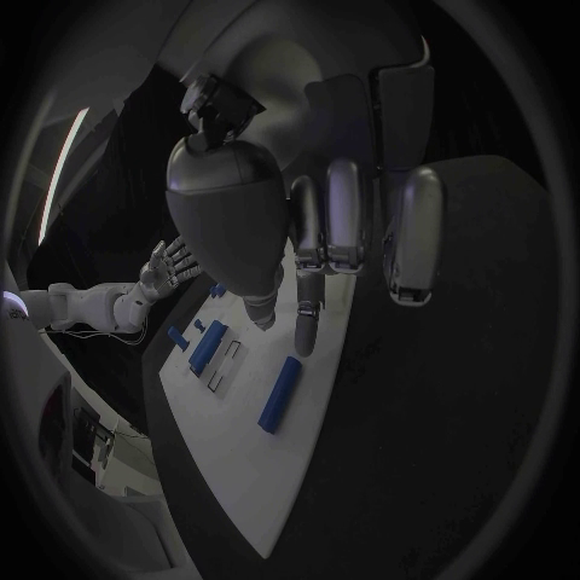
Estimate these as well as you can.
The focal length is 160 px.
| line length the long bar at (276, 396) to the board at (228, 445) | 0.067 m. |
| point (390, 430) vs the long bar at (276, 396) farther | The long bar at (276, 396). |
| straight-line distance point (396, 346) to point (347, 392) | 0.048 m. |
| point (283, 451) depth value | 0.096 m. |
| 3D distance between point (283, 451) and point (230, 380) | 0.099 m. |
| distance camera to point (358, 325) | 0.136 m. |
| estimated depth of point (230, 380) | 0.169 m. |
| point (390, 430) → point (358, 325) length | 0.075 m. |
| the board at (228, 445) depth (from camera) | 0.116 m. |
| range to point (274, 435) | 0.106 m. |
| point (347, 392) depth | 0.107 m. |
